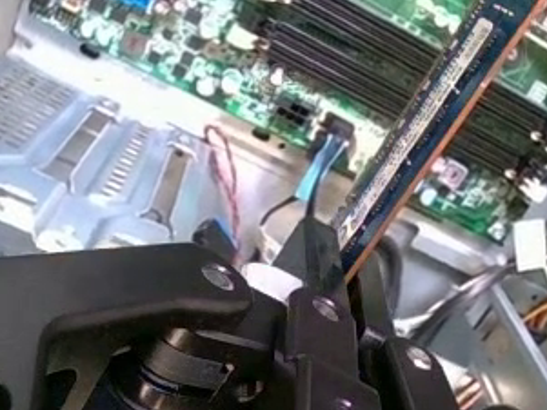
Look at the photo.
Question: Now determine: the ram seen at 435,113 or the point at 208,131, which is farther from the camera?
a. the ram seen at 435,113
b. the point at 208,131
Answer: b

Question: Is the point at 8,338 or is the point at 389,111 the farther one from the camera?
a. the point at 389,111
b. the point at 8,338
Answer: a

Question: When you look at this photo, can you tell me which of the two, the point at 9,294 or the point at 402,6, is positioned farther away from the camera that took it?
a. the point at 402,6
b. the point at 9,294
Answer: a

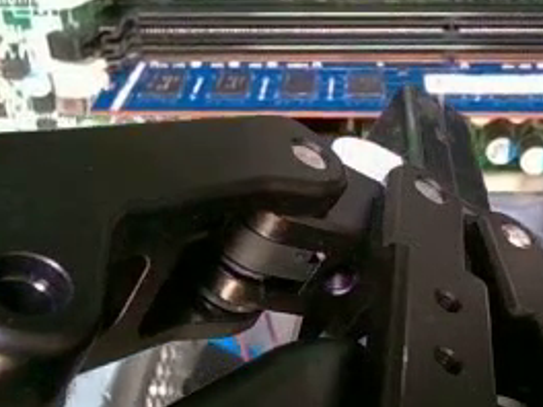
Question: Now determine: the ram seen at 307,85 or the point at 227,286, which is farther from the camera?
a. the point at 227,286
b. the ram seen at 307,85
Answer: b

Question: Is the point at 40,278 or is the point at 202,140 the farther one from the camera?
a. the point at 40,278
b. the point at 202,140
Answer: b

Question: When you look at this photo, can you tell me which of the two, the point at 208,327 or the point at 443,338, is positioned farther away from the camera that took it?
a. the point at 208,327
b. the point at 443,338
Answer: a

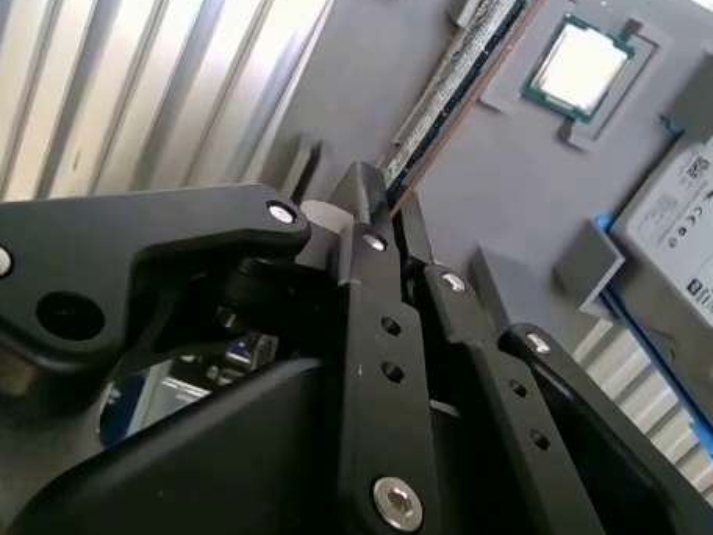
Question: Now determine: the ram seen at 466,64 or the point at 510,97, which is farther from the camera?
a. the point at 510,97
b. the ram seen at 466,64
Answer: a

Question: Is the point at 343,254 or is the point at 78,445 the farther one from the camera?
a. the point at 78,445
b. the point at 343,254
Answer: b

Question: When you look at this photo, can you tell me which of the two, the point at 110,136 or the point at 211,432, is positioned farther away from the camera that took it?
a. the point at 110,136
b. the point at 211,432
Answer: a

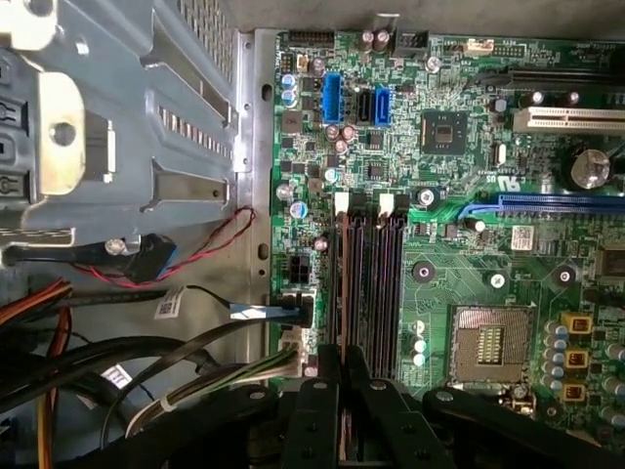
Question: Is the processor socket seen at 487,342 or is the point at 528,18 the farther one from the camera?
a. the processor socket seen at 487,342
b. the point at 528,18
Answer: a

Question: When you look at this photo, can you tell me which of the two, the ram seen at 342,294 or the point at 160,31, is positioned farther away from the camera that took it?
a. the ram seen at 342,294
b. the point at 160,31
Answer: a

